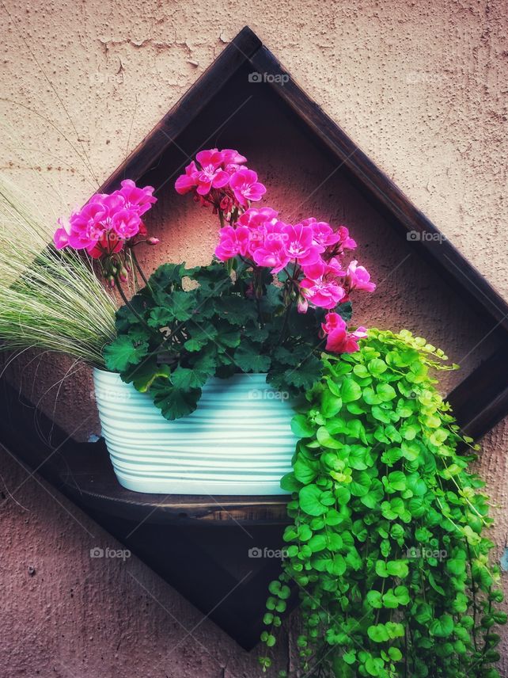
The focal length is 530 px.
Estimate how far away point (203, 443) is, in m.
0.860
